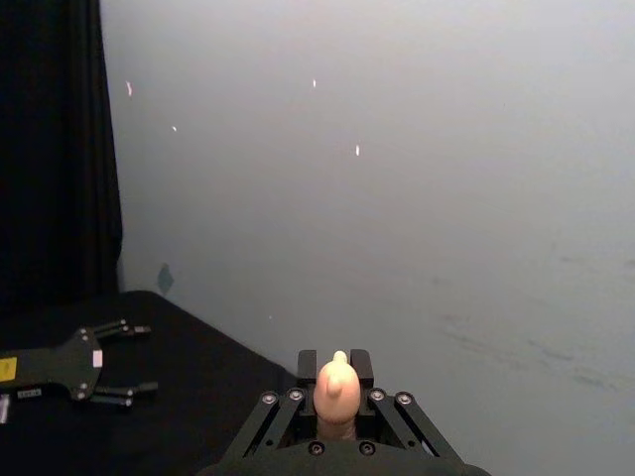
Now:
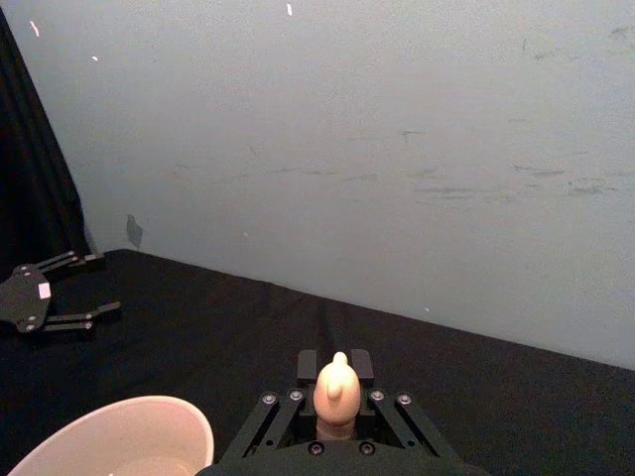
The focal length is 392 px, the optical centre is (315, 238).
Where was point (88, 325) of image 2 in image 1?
[128, 402]
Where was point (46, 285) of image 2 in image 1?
[99, 352]
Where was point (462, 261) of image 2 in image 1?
[467, 405]
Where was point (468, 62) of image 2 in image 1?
[503, 244]
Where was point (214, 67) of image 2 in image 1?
[280, 172]
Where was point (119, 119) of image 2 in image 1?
[181, 183]
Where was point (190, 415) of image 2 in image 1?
out of view
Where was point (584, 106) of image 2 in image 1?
[597, 312]
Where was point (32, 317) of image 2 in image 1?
[83, 385]
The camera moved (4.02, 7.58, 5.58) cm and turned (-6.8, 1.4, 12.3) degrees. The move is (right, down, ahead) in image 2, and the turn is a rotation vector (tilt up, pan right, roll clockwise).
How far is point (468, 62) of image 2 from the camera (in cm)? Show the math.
Same point in image 1: (503, 244)
Lens distortion: small
Without the rotation = (503, 244) rotated by (6.8, -1.4, -12.3) degrees = (485, 159)
Parallax in y = 159 − 62 = 97 px
Pixels from centre = 159 − 238 = -79 px
Depth = (focal length × move down − pixels from centre × move ahead) ÷ parallax = (392 × 7.58 − (-79) × 5.58) ÷ 97 = (2971.36 − (-440.82)) ÷ 97 = 3412.18 ÷ 97 = 35.2 cm
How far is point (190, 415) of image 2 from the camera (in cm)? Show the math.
Same point in image 1: out of view, so can't triangulate
Estimated depth ≈ 27.7 cm
